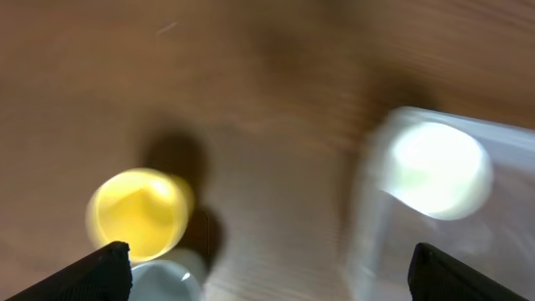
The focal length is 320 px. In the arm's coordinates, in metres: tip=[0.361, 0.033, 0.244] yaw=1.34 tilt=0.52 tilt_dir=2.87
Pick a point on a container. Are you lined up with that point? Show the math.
Container: pixel (511, 239)
Going straight down, the gripper lands at: (258, 192)
Error right in the picture ≈ 0.282 m
Error up in the picture ≈ -0.050 m
Picture right, in the arm's axes = (cos(yaw), sin(yaw)) = (cos(1.34), sin(1.34)) = (0.229, 0.973)
Picture up, in the arm's axes = (-sin(yaw), cos(yaw)) = (-0.973, 0.229)
Move = error right * picture right + error up * picture up = 0.282 * (0.229, 0.973) + (-0.050) * (-0.973, 0.229) = (0.113, 0.263) m
Goal = tip + move = (0.361, 0.033) + (0.113, 0.263) = (0.474, 0.296) m
Length of the move = sqrt(0.113^2 + 0.263^2) = 0.286 m
Lined up (within 0.02 m)? 0.286 >= 0.02, so no
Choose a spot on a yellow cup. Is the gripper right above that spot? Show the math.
Yellow cup: pixel (139, 209)
Going straight down, the gripper lands at: (258, 192)
Error right in the picture ≈ -0.122 m
Error up in the picture ≈ -0.017 m
Picture right, in the arm's axes = (cos(yaw), sin(yaw)) = (cos(1.34), sin(1.34)) = (0.229, 0.973)
Picture up, in the arm's axes = (-sin(yaw), cos(yaw)) = (-0.973, 0.229)
Move = error right * picture right + error up * picture up = -0.122 * (0.229, 0.973) + (-0.017) * (-0.973, 0.229) = (-0.011, -0.123) m
Goal = tip + move = (0.361, 0.033) + (-0.011, -0.123) = (0.350, -0.090) m
Length of the move = sqrt((-0.011)^2 + (-0.123)^2) = 0.123 m
Lined up (within 0.02 m)? 0.123 >= 0.02, so no
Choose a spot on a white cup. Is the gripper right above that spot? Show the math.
White cup: pixel (167, 279)
Going straight down, the gripper lands at: (258, 192)
Error right in the picture ≈ -0.098 m
Error up in the picture ≈ -0.094 m
Picture right, in the arm's axes = (cos(yaw), sin(yaw)) = (cos(1.34), sin(1.34)) = (0.229, 0.973)
Picture up, in the arm's axes = (-sin(yaw), cos(yaw)) = (-0.973, 0.229)
Move = error right * picture right + error up * picture up = -0.098 * (0.229, 0.973) + (-0.094) * (-0.973, 0.229) = (0.069, -0.117) m
Goal = tip + move = (0.361, 0.033) + (0.069, -0.117) = (0.430, -0.084) m
Length of the move = sqrt(0.069^2 + (-0.117)^2) = 0.136 m
Lined up (within 0.02 m)? 0.136 >= 0.02, so no
